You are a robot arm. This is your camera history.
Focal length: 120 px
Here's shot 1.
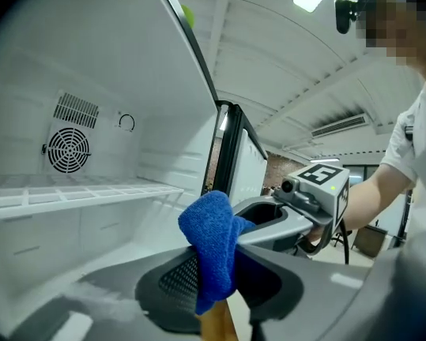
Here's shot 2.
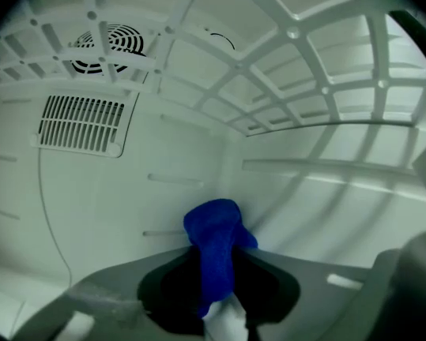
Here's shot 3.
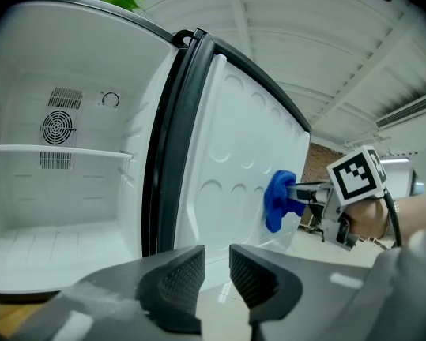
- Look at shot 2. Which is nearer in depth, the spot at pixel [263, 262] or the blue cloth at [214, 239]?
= spot at pixel [263, 262]
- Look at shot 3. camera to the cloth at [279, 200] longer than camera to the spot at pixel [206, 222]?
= yes
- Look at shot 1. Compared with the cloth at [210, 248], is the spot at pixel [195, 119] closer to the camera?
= no
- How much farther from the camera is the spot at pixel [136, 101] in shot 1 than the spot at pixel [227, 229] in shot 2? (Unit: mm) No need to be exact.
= 161
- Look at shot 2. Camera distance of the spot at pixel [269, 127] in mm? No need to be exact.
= 105
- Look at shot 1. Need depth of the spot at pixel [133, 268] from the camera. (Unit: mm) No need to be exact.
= 50
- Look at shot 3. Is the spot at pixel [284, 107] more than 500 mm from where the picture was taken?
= no
